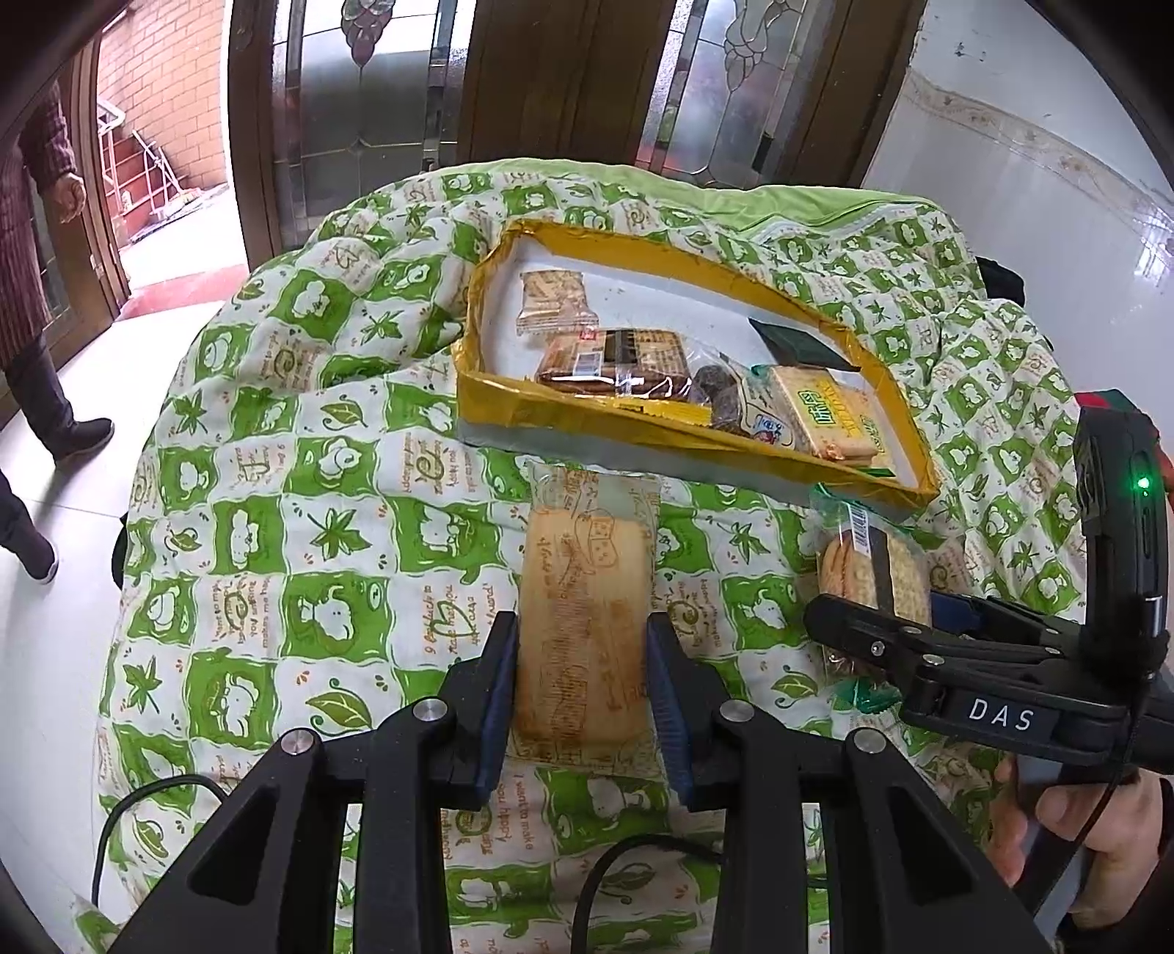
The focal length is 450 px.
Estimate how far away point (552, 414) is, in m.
0.181
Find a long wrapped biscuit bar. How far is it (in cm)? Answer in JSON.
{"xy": [584, 610], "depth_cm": 11.4}
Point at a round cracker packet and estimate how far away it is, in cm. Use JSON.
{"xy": [870, 569], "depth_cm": 15.8}
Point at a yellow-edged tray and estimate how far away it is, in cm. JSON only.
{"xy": [514, 423], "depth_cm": 18.6}
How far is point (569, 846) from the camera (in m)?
0.121
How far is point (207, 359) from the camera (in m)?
0.177
